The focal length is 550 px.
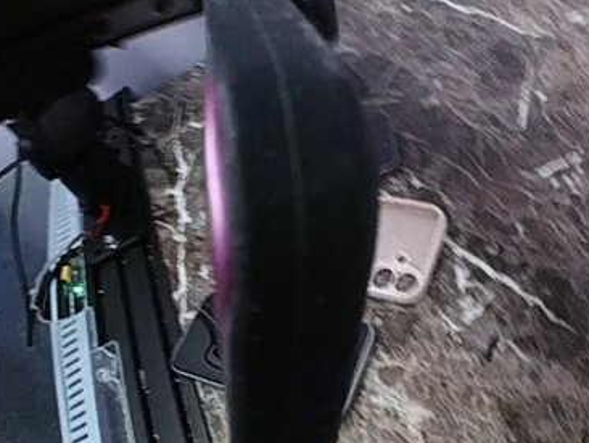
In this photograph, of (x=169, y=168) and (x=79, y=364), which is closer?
(x=79, y=364)

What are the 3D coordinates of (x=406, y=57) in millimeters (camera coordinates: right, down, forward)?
(113, -165, 533)

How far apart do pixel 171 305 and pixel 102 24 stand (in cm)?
32.8

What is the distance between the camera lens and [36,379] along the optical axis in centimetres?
44.6

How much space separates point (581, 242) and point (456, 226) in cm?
9.2

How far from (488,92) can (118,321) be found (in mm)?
380

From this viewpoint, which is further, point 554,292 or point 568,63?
point 568,63

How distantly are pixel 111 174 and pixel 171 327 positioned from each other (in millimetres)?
196

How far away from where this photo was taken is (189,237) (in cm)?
48.7

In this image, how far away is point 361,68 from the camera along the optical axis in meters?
0.549

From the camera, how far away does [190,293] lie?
44.6cm

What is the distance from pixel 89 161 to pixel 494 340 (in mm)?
402

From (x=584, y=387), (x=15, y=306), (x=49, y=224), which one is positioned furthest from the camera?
(x=49, y=224)

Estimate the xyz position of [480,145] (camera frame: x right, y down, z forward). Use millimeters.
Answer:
(150, -61, 427)

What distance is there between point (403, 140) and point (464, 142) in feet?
0.176

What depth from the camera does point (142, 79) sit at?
28.05 inches

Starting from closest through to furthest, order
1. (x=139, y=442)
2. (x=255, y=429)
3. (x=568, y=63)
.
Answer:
1. (x=255, y=429)
2. (x=139, y=442)
3. (x=568, y=63)

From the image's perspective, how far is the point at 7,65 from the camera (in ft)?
0.447

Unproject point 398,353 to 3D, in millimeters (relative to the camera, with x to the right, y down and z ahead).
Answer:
(67, 85, 346)

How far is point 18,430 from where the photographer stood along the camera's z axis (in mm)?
417

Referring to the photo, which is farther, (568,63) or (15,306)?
(15,306)

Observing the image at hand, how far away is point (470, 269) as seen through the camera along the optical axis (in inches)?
14.30

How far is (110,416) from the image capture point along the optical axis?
1.289 feet
